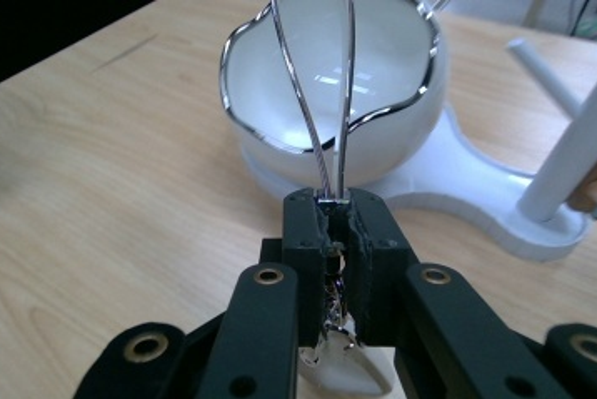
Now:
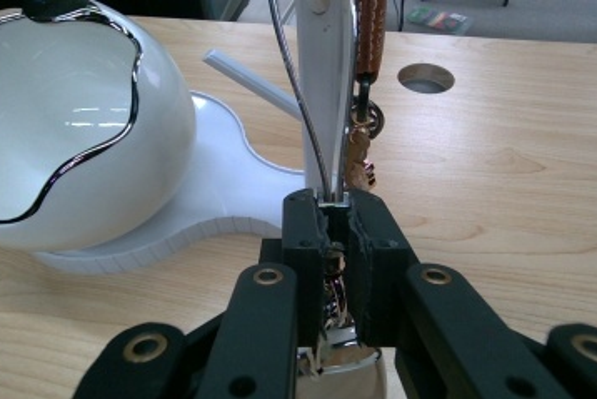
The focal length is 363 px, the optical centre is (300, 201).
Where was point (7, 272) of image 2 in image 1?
[238, 192]
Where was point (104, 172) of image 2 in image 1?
[389, 128]
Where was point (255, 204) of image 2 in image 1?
[467, 189]
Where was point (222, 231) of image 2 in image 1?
[427, 205]
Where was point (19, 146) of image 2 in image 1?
[269, 89]
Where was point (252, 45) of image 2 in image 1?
[453, 36]
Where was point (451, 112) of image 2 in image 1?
out of view
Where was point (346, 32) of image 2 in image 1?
out of view
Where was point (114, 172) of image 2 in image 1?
[395, 130]
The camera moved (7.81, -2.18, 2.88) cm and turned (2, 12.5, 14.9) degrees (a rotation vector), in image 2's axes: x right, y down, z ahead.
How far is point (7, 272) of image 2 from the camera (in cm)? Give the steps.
Same point in image 1: (238, 192)
Lens distortion: small
With the camera's turn undone = (238, 192) rotated by (-2, -12.5, -14.9) degrees = (154, 232)
Shift in x = 154 - 7 = 147 px
Pixels from centre = 154 - 300 = -146 px
Depth = (focal length * move right - pixels from centre * move ahead) / shift = (363 * 7.81 - (-146) * 2.88) / 147 = (2835.03 - (-420.48)) / 147 = 3255.51 / 147 = 22.1 cm
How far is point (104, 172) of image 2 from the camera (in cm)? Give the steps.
Same point in image 1: (389, 128)
Lens distortion: small
With the camera's turn undone = (389, 128) rotated by (-2, -12.5, -14.9) degrees = (289, 133)
Shift in x = 289 - 104 = 185 px
Pixels from centre = 289 - 300 = -11 px
Depth = (focal length * move right - pixels from centre * move ahead) / shift = (363 * 7.81 - (-11) * 2.88) / 185 = (2835.03 - (-31.68)) / 185 = 2866.71 / 185 = 15.5 cm
